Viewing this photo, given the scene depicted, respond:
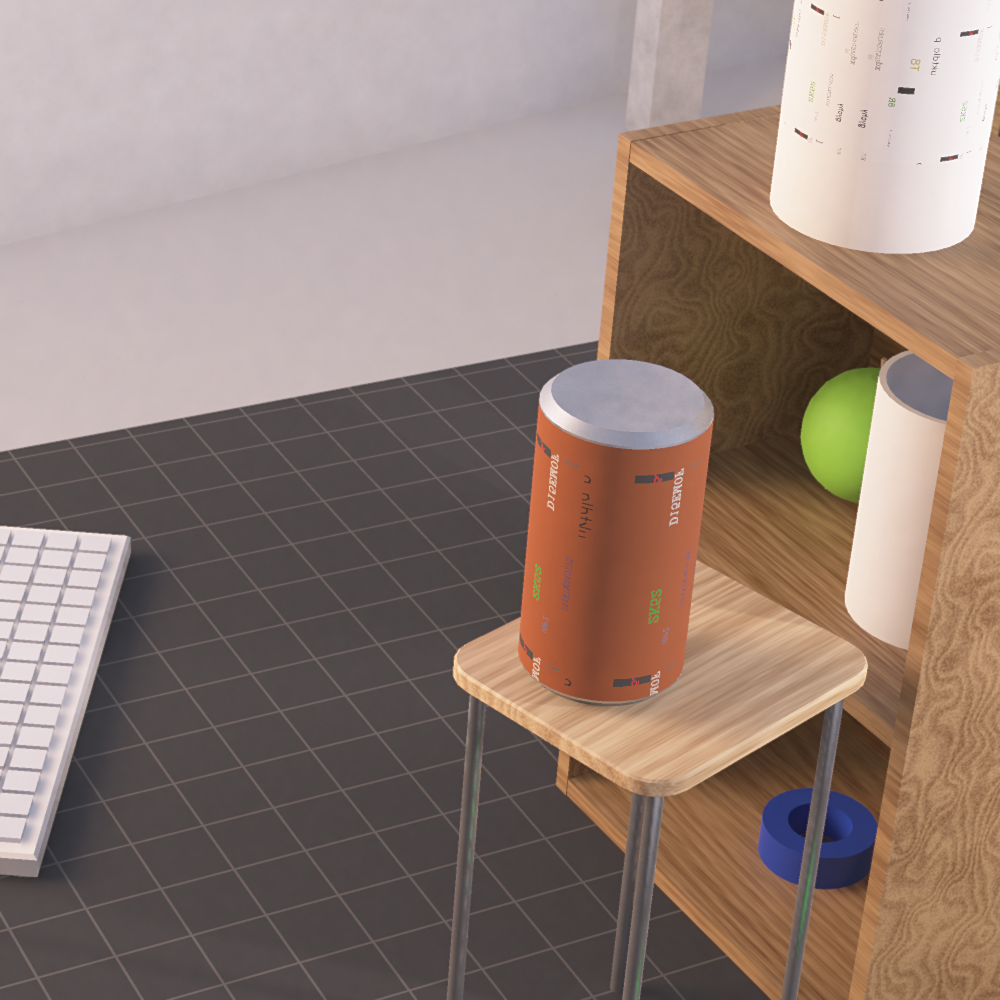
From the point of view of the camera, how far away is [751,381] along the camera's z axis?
1353mm

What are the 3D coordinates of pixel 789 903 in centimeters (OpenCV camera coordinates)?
(14.0, 19.5, 134.2)

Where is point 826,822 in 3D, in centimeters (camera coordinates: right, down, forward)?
(16.3, 16.1, 138.7)

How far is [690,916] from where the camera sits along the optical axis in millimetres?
1342

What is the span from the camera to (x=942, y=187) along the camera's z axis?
3.765 ft

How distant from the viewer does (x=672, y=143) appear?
1.243 metres

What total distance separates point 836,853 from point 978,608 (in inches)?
9.65

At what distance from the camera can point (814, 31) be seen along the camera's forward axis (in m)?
1.131

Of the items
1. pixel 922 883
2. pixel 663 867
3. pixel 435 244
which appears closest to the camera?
pixel 922 883

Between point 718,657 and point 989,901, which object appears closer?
point 718,657

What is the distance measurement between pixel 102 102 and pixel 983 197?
304.2cm

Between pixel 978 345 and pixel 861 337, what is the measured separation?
0.957ft

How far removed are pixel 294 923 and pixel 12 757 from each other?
6.99 inches

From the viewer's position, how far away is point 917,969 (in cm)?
123.8

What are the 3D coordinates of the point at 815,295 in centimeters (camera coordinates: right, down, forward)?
(15.3, -9.9, 134.8)

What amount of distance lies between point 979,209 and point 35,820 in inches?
21.14

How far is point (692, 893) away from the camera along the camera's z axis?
52.90 inches

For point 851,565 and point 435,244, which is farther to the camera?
point 435,244

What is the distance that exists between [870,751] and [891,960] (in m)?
0.245

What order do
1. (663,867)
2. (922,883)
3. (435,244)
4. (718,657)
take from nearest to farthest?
(718,657) < (922,883) < (663,867) < (435,244)

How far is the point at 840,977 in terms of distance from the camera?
1.297 m

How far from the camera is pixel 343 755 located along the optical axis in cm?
143.9

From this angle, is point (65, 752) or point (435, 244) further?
point (435, 244)
